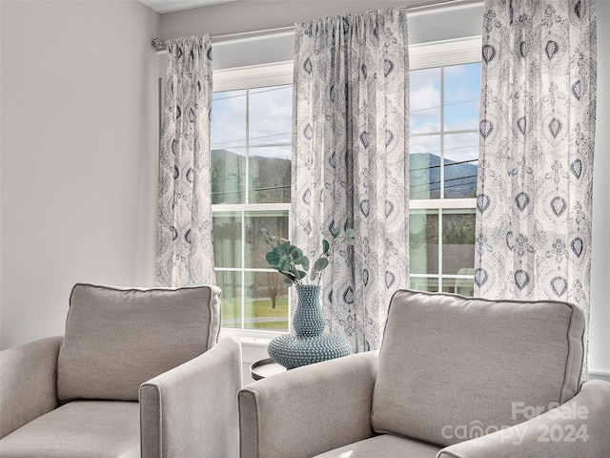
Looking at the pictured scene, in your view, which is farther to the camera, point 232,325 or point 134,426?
point 232,325

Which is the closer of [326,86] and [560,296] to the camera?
[560,296]

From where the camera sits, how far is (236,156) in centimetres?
340

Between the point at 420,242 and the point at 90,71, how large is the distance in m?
1.99

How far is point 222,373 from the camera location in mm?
2146

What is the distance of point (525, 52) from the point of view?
98.7 inches

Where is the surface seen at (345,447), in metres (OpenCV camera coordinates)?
(0.13, 0.71, 1.80)

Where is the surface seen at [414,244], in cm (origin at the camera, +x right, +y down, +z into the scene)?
(58, 8, 294)

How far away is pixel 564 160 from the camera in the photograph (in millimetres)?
2451

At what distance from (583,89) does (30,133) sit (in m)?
2.52

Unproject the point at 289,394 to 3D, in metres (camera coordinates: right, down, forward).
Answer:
(-0.05, 0.53, 1.78)

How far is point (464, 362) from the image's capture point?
70.8 inches

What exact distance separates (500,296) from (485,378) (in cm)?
88

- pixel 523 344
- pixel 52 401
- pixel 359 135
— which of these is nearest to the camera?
pixel 523 344

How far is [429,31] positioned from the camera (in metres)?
2.80

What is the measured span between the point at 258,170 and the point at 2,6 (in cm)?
153

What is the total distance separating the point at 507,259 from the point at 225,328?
172 centimetres

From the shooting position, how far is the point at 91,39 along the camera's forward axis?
2957 millimetres

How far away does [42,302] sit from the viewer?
8.77 ft

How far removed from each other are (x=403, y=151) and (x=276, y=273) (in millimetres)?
1064

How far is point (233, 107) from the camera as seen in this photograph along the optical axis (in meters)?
3.41

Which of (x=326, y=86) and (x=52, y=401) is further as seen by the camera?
(x=326, y=86)

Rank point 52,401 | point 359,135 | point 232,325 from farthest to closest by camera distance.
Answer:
point 232,325 > point 359,135 > point 52,401
